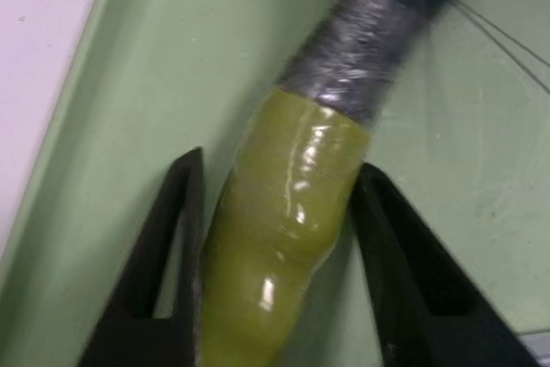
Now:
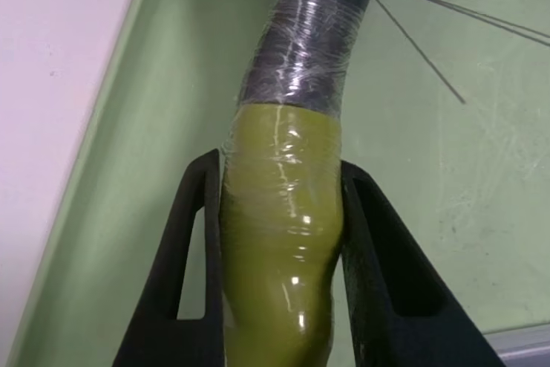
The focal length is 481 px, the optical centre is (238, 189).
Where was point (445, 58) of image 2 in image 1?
[488, 15]
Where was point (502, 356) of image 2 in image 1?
[544, 362]
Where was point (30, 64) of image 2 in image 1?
out of view
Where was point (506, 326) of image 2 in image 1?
[547, 326]
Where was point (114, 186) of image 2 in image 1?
[97, 154]
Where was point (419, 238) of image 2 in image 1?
[453, 223]
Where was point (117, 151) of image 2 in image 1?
[101, 113]
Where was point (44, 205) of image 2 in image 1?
[13, 176]
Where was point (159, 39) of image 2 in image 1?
out of view
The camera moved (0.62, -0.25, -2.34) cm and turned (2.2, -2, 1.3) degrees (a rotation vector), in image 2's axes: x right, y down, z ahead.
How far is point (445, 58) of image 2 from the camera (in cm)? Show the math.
Match in image 1: (488, 15)
Lens distortion: small
Corrected for the turn = (488, 15) rotated by (-2.2, 2, -1.3) degrees = (502, 27)
Shift in x = 502 - 445 = 57 px
Pixels from centre = 502 - 238 = 264 px
Depth = (focal length * move right - pixels from centre * move ahead) / shift = (481 * 0.62 - 264 * (-2.34)) / 57 = (298.22 - (-617.76)) / 57 = 915.98 / 57 = 16.1 cm
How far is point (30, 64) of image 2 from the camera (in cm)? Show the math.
Match in image 1: out of view, so can't triangulate
Estimated depth ≈ 16.0 cm
